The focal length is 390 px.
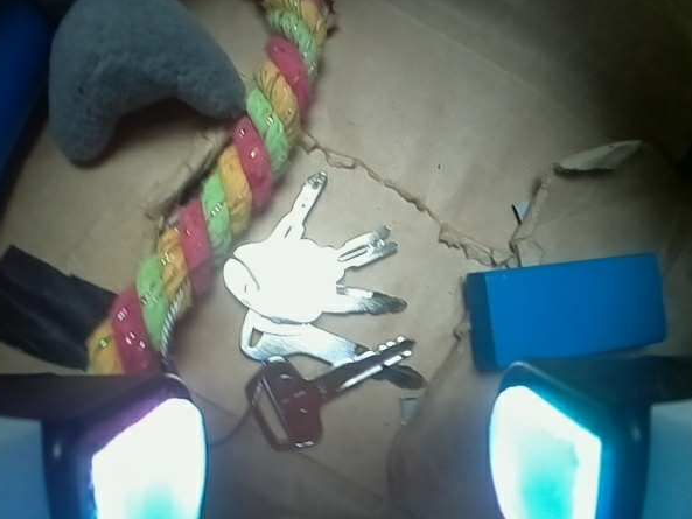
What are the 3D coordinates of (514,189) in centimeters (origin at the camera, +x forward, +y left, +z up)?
(13.6, -5.9, 2.4)

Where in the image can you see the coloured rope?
(223, 188)

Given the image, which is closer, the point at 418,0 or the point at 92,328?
the point at 92,328

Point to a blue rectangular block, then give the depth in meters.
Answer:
(567,308), 0.116 meters

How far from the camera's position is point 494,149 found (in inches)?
5.38

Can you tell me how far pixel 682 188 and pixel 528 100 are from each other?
0.063 meters

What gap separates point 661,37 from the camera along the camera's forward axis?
11.6 cm

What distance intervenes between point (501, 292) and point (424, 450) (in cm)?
5.6

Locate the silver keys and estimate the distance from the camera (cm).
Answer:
(300, 290), 12.2 cm

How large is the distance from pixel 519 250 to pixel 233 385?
0.103 m

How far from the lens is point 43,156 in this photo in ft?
0.373

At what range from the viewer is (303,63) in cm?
11.4

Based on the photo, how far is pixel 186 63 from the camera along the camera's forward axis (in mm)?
99

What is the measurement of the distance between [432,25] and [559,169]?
69mm

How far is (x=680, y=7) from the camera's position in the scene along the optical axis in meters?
0.100

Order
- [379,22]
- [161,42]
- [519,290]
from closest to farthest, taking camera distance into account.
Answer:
[161,42], [519,290], [379,22]

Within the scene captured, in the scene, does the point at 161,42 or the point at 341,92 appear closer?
the point at 161,42

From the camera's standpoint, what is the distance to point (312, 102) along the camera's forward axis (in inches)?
5.15

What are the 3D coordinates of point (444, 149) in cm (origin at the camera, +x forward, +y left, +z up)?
(13.5, -3.4, 3.8)

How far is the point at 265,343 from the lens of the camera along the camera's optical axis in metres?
0.119
